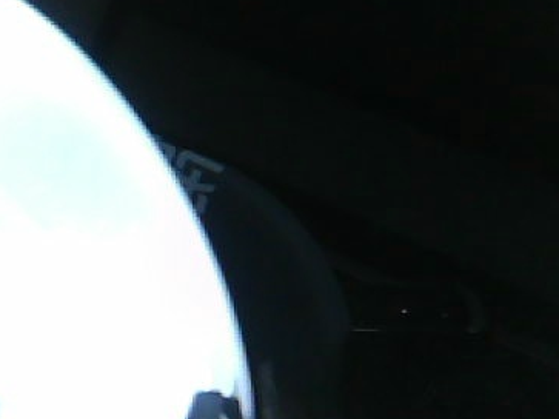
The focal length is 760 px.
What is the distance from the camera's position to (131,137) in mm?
118

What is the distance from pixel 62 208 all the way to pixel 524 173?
0.12 m

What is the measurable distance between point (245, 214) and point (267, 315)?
0.02m

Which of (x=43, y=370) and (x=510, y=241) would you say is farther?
(x=510, y=241)

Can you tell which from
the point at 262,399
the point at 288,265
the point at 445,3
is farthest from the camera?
the point at 445,3

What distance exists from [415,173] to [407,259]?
0.073 feet

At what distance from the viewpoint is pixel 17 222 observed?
14.1 cm

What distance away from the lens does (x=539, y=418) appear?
0.19 meters

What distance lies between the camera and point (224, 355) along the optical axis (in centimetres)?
11.3

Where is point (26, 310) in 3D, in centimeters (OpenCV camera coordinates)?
(-4.8, 1.9, 14.2)

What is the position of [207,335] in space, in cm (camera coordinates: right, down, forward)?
(-1.1, 2.0, 11.9)

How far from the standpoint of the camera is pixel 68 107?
0.402ft

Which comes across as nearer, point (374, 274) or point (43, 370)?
point (43, 370)

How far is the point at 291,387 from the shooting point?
0.17 m

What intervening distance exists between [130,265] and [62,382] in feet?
0.10

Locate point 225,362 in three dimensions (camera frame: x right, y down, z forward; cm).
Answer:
(-0.8, 2.3, 11.2)

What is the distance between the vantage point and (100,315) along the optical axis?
135 mm

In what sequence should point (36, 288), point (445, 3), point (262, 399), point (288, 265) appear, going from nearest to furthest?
point (262, 399), point (36, 288), point (288, 265), point (445, 3)

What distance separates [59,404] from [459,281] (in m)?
0.10

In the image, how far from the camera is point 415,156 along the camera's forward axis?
0.654 feet

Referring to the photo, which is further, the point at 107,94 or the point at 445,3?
the point at 445,3

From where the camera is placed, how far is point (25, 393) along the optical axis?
143 mm

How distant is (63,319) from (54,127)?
1.46 inches
